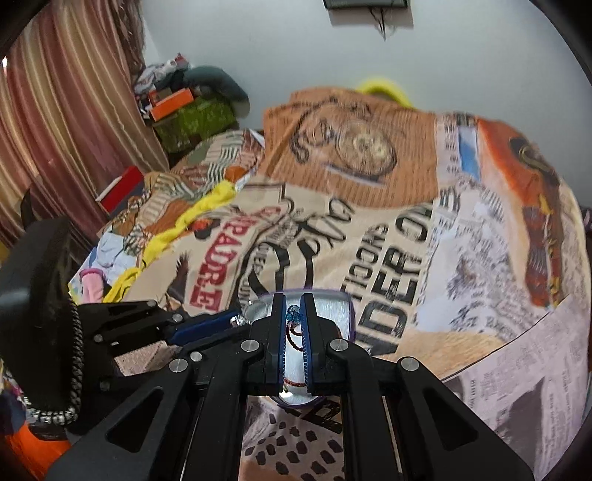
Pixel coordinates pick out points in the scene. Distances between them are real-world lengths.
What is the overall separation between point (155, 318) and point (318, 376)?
0.123 meters

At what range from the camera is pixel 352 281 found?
21.1 cm

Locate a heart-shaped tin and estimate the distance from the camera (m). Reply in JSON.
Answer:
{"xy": [333, 307], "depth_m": 0.179}

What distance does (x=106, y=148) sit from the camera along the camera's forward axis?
3.797 feet

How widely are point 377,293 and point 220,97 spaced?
162.7 centimetres

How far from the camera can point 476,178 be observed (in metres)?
0.330

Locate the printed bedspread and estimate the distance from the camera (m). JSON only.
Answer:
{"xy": [463, 241], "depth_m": 0.202}

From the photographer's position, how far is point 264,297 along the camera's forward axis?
0.644 feet

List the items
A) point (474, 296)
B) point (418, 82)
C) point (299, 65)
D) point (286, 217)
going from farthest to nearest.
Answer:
point (299, 65) → point (418, 82) → point (286, 217) → point (474, 296)

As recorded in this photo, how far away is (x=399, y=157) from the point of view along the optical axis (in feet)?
1.313

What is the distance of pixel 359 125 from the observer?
0.415 m

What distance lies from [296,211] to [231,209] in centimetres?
11.5

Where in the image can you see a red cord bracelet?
(295, 339)

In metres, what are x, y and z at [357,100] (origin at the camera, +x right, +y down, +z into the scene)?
(0.164, -0.344, 0.449)

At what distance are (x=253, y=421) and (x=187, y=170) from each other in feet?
3.194

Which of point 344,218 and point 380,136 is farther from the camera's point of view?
point 380,136

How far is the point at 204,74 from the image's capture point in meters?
1.067

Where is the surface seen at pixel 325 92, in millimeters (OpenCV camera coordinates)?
(89, -371, 464)

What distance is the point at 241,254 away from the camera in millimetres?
260

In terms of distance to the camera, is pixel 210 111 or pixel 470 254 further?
pixel 210 111
